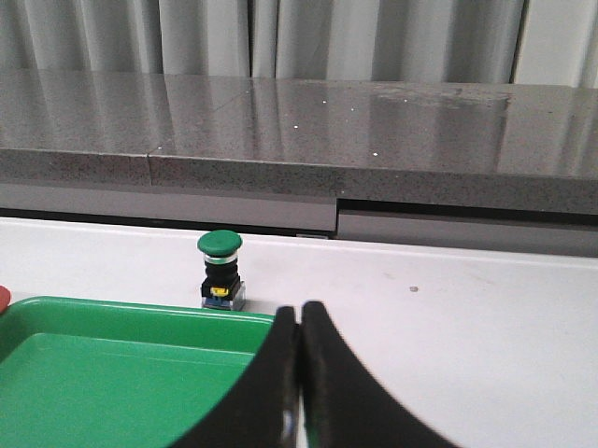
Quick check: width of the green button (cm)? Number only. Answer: 3.7
